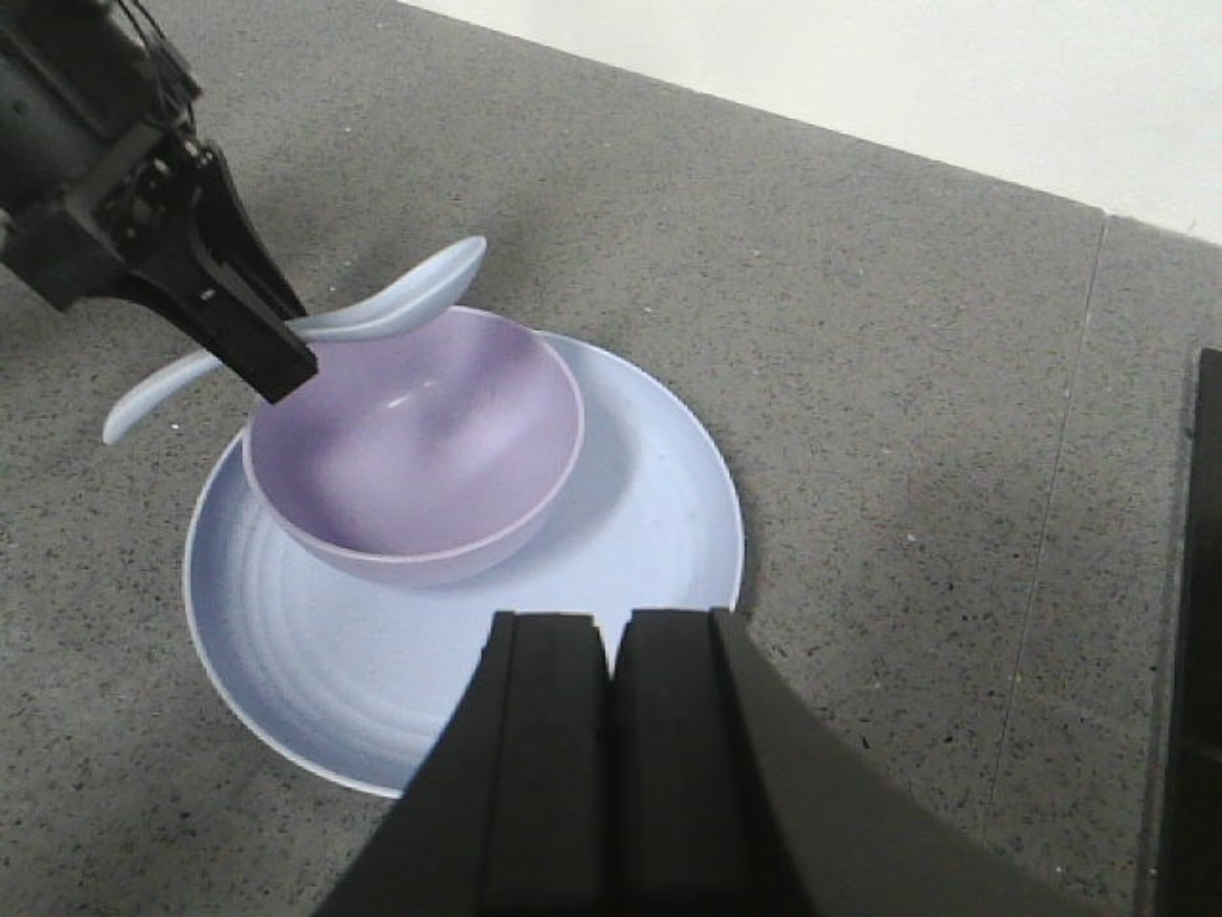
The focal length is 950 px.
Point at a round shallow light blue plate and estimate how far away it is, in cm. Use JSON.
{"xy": [346, 669], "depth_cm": 36.3}
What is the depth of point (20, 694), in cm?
35.6
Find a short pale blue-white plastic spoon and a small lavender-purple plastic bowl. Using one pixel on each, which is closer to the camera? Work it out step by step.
Short pale blue-white plastic spoon: at (430, 287), depth ≈ 35.5 cm
Small lavender-purple plastic bowl: at (422, 457), depth ≈ 42.3 cm
Comparison: 35.5 < 42.3
Closer to the camera: short pale blue-white plastic spoon
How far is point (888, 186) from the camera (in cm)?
59.8
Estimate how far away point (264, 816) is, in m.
0.334
